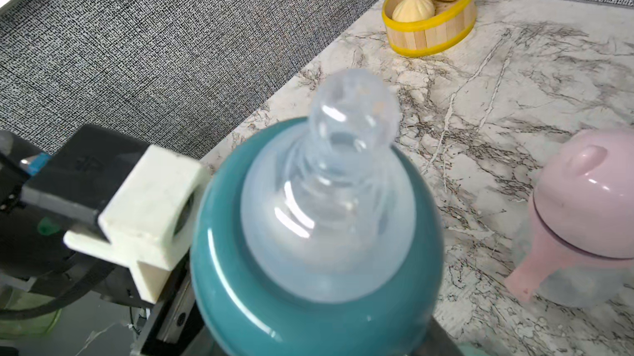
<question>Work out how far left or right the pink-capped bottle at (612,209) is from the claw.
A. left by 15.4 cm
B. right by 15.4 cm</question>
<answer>B</answer>
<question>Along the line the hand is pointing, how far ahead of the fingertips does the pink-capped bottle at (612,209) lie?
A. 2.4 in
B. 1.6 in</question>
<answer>A</answer>
